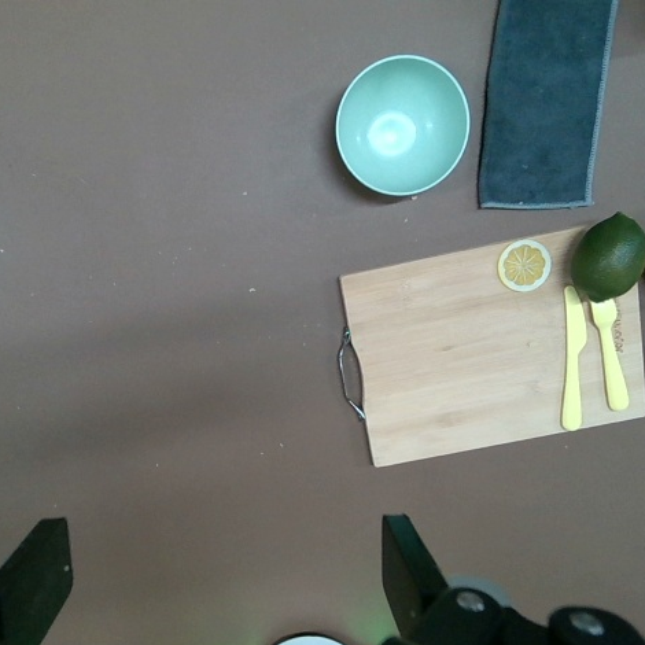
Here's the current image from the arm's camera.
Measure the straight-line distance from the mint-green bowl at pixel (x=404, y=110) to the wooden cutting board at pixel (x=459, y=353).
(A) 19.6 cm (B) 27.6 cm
B
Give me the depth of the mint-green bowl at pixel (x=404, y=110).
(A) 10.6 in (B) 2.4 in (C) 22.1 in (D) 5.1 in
C
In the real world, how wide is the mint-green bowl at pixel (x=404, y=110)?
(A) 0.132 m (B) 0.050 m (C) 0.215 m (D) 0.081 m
A
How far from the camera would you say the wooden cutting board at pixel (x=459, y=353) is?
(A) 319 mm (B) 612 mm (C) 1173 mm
B
